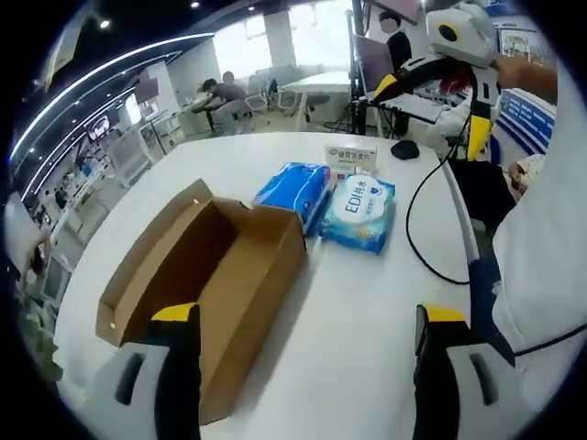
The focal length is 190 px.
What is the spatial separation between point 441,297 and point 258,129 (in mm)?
2897

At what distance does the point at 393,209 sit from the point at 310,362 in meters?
0.30

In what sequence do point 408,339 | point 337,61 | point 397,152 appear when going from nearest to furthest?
point 408,339, point 397,152, point 337,61

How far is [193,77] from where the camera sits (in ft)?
10.21

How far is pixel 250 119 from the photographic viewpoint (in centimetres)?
267.6

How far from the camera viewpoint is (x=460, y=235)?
280 mm

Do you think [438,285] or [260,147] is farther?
[260,147]

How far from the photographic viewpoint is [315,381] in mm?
177

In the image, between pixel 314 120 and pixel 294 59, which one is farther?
pixel 294 59

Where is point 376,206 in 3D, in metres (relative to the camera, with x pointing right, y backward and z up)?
(0.107, -0.275, 0.024)

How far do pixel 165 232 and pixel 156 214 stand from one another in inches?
7.30

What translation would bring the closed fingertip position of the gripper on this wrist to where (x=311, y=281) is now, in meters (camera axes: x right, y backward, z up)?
(0.012, -0.149, -0.036)

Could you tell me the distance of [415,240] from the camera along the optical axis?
0.29 metres

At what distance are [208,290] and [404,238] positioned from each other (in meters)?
0.34

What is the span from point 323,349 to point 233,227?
0.798ft

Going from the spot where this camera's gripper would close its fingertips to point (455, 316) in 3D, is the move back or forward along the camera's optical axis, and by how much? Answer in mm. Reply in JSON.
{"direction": "back", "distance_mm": 54}

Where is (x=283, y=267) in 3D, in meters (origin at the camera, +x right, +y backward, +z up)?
(-0.026, -0.231, -0.054)

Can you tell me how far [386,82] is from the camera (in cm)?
18.0

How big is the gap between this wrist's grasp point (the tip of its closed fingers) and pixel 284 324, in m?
0.14

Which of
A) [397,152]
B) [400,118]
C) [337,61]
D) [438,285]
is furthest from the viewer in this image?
[337,61]

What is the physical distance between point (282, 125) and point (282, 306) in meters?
2.68

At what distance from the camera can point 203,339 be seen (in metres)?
0.22

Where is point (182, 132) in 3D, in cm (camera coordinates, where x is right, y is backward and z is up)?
(-260.0, -319.4, 192.2)

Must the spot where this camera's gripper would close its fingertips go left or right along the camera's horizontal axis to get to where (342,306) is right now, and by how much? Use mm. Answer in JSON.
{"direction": "right", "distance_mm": 54}

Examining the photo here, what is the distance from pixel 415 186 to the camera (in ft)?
1.26

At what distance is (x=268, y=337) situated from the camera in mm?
222

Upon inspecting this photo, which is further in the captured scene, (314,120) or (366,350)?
(314,120)
